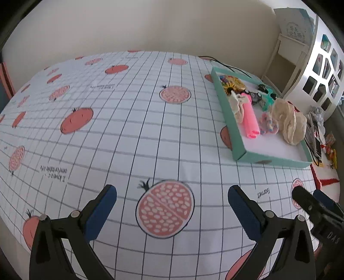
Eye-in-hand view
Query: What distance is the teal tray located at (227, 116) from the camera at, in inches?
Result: 8.6 in
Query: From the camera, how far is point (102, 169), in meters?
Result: 0.154 m
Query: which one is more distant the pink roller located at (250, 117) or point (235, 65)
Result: point (235, 65)
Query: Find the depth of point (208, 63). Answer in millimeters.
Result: 414 mm
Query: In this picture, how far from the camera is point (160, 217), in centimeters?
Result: 13.2 cm
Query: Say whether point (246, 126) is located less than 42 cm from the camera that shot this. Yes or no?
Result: yes
